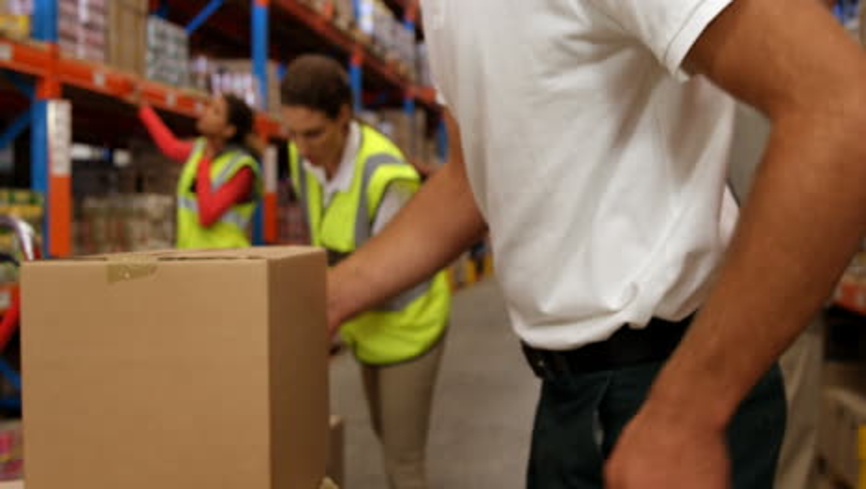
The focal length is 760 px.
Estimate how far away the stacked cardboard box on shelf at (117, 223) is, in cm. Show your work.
Edge pixels: (73, 226), (174, 218)
Real span ≈ 39.8 cm
Span in pixels = √((174 − 73)² + (226 − 218)²) = 101 px
Depth = focal length × real span / span in pixels = 760 × 39.8 / 101 = 299.5 cm
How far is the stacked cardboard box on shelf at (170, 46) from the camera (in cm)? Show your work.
Edge pixels: (165, 19), (165, 83)
Real span ≈ 26.7 cm
Span in pixels = 83 − 19 = 64 px
Depth = focal length × real span / span in pixels = 760 × 26.7 / 64 = 317.1 cm
